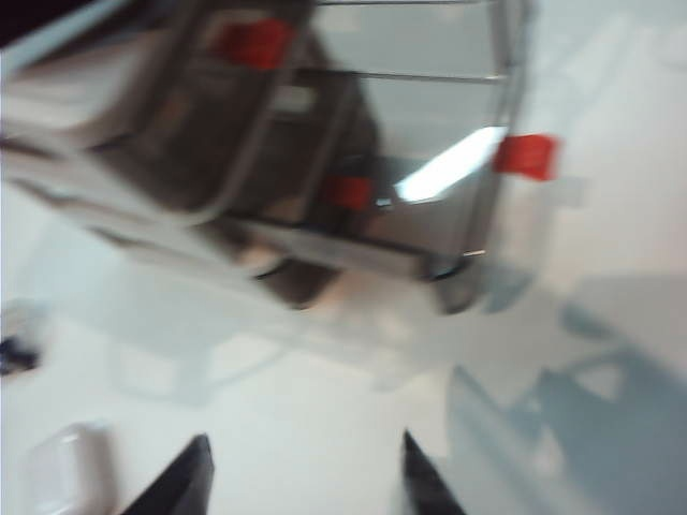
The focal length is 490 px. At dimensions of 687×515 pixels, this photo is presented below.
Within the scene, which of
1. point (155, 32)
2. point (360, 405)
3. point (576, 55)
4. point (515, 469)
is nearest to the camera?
point (155, 32)

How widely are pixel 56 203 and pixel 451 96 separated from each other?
22.6 cm

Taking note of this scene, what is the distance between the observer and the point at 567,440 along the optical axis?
0.646 ft

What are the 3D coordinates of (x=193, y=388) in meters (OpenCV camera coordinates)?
(-0.087, 0.072, 0.269)

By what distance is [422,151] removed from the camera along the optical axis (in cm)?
28.4

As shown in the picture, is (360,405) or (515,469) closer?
(515,469)

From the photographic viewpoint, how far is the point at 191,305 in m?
0.295

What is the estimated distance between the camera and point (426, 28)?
1.071ft

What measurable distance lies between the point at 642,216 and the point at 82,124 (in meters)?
0.228

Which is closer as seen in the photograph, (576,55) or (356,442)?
(356,442)

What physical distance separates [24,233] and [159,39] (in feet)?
0.998

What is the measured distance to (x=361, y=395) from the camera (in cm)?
23.5

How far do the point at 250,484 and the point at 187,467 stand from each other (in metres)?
0.169

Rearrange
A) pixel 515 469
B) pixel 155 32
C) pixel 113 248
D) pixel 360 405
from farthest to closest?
pixel 113 248, pixel 360 405, pixel 515 469, pixel 155 32

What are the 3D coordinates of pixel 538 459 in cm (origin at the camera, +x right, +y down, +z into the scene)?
(7.5, 8.1, 19.8)

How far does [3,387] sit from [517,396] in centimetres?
32.0

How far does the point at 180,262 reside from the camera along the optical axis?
0.312 meters

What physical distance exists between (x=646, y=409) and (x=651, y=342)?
27mm

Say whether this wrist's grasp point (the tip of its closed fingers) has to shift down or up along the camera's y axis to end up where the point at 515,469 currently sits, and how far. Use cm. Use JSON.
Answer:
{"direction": "down", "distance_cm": 4.8}

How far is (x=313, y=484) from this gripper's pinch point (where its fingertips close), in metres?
0.146

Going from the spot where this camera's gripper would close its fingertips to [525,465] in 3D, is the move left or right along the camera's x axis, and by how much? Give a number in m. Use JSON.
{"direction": "right", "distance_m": 0.079}

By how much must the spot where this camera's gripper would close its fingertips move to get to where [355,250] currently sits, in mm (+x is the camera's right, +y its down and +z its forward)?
(10, -41, 92)

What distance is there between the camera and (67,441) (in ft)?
0.863

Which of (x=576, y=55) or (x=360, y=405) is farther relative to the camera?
(x=576, y=55)

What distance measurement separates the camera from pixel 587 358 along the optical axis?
0.207 m

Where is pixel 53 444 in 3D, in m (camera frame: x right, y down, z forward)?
(-0.161, 0.100, 0.263)

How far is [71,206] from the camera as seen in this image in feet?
0.805
